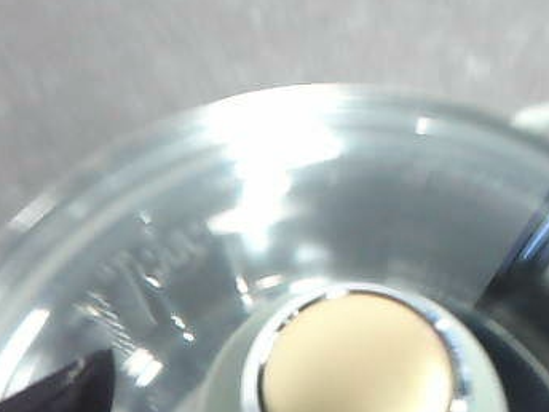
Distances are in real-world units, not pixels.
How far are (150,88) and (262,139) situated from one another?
0.676ft

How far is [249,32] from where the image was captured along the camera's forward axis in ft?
1.51

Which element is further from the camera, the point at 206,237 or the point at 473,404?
the point at 206,237

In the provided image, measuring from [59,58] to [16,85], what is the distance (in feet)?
0.10

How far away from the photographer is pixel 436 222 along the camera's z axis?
257 mm

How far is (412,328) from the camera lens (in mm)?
149

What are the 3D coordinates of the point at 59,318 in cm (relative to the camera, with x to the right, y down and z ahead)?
(-6.6, 3.5, 23.3)

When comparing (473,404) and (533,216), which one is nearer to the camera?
(473,404)

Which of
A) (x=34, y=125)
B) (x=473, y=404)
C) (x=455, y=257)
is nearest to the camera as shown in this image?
(x=473, y=404)

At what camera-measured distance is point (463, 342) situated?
158mm

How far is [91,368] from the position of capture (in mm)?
124

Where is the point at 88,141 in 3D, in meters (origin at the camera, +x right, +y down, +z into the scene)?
(-0.103, -0.036, 0.423)

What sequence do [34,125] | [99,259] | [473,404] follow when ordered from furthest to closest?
[34,125] > [99,259] > [473,404]

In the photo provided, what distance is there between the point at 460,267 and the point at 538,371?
5.0 centimetres

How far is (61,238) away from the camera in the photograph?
0.23 metres

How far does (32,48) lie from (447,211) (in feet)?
1.01

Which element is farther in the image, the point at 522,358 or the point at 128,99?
the point at 128,99

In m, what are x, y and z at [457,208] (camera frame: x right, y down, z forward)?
(0.065, 0.001, 0.252)

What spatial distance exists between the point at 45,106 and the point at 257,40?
0.13 metres

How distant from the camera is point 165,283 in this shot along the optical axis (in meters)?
0.25

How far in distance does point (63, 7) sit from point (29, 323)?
1.000ft

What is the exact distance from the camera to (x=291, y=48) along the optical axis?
0.45 m

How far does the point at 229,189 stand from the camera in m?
0.25
